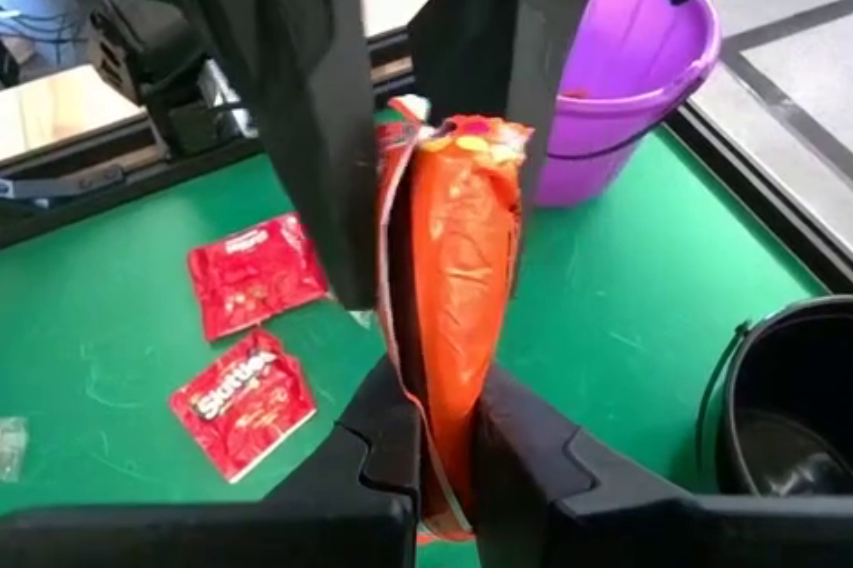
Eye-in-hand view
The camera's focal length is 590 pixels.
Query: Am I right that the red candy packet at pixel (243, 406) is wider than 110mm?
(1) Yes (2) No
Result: 2
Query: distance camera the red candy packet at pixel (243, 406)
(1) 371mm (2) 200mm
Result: 1
